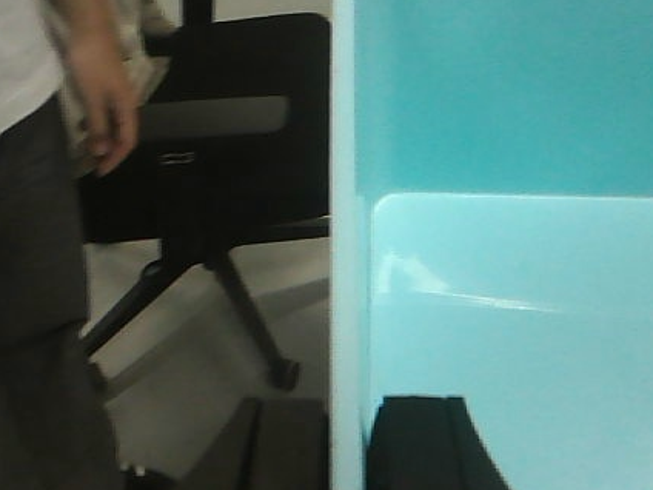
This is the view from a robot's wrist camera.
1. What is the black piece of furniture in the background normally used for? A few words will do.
Sitting on
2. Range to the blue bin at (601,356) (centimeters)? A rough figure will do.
Approximately 23 cm.
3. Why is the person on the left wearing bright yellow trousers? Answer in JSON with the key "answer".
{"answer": "The trousers aren't bright yellow; the person on the left is wearing dark trousers."}
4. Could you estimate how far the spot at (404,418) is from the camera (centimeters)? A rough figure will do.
Approximately 10 cm.
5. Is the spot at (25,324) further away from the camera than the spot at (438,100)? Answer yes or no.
Yes.
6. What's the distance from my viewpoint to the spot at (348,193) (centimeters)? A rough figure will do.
Approximately 13 cm.
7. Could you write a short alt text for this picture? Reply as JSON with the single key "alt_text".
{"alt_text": "Close view of gripper jaws at the edge of a smooth turquoise container, with a black chair and a person in dark trousers to the left."}
